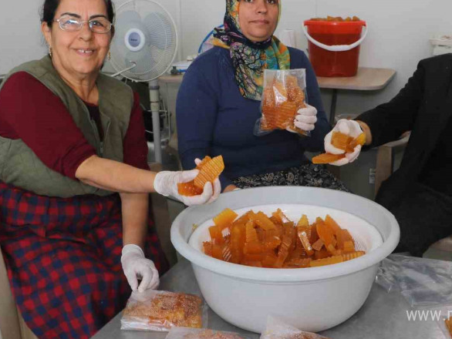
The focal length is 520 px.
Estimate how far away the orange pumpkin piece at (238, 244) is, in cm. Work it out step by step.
Opposite edges: (237, 224), (237, 263)
Actual span ≈ 8.6 cm
Span in the image = 263 − 224 = 39 px
Distance = focal length × actual span / span in the image = 520 × 8.6 / 39 = 114.7 cm
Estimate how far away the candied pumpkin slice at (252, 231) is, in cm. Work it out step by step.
Opposite edges: (251, 221), (252, 243)
Actual span ≈ 4.7 cm
Span in the image = √((252 − 251)² + (243 − 221)²) = 22 px
Distance = focal length × actual span / span in the image = 520 × 4.7 / 22 = 111.1 cm
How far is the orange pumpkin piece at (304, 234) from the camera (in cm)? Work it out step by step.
Opposite edges: (303, 214), (307, 253)
Actual span ≈ 8.9 cm
Span in the image = √((307 − 303)² + (253 − 214)²) = 39 px
Distance = focal length × actual span / span in the image = 520 × 8.9 / 39 = 118.7 cm
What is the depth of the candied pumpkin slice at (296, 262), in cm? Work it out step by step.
Opposite edges: (285, 264), (310, 262)
Actual span ≈ 5.5 cm
Span in the image = √((310 − 285)² + (264 − 262)²) = 25 px
Distance = focal length × actual span / span in the image = 520 × 5.5 / 25 = 114.4 cm
